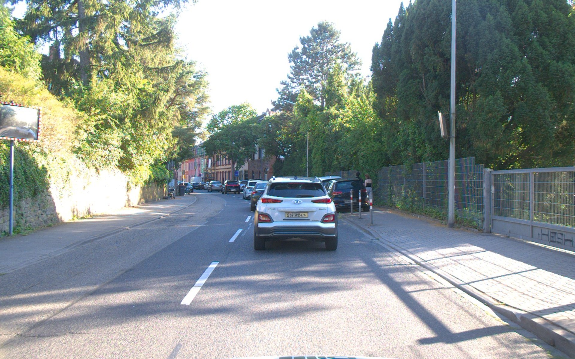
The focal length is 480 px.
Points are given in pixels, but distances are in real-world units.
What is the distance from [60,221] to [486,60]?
1477cm

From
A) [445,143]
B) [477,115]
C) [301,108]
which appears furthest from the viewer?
[301,108]

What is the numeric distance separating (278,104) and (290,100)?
3.98 m

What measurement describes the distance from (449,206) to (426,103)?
383cm

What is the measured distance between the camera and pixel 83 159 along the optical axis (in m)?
20.2

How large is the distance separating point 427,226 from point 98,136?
46.8 ft

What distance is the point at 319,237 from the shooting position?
9629mm

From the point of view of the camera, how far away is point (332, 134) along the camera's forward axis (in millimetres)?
37372

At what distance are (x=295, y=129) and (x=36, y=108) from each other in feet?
113

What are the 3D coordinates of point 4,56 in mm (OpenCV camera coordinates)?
(-8947, -3558, 15010)

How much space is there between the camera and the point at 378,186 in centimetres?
2500

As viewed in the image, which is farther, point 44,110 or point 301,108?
point 301,108

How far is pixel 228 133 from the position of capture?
72.9 metres

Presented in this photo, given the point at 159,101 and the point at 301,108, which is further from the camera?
the point at 301,108

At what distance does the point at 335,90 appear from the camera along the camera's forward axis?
3925 cm

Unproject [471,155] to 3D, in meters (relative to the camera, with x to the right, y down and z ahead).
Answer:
(5.57, -0.62, 15.01)

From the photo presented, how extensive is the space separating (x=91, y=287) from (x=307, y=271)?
338 centimetres

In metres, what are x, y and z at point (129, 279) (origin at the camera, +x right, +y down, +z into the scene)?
(-2.54, 1.54, 7.57)

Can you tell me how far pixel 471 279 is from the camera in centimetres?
736

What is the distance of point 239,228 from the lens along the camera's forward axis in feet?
50.6

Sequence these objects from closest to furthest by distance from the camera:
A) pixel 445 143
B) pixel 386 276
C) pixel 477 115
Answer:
pixel 386 276 → pixel 477 115 → pixel 445 143

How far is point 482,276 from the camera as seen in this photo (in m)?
7.50
